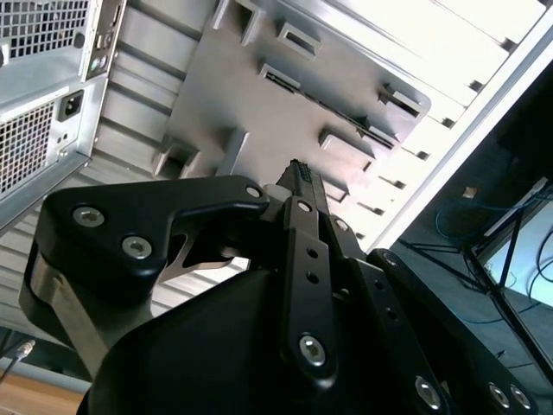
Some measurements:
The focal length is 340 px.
Find the real distance, not the image one, between the surface at (197, 317) and the surface at (547, 245). Round it. Write numbers in words. Sixty-two inches.
How far does the camera sit from the surface at (47, 239)? Round it. Write numbers in words. Three inches.
i need the depth for the surface at (281, 158)
Round it. Write numbers in words. Fourteen inches.
From the camera's point of view, how much farther is the surface at (547, 245) than the surface at (136, 216)? Round it. Write numbers in words. Forty-six inches.
Distance, the surface at (281, 158) to the surface at (136, 216)? Round it. Write numbers in words. Eleven inches.
Which is at a greater distance from the camera, the surface at (276, 21) or the surface at (460, 384)? The surface at (276, 21).
is the camera less than 5 inches away from the surface at (197, 317)
True or false? True.
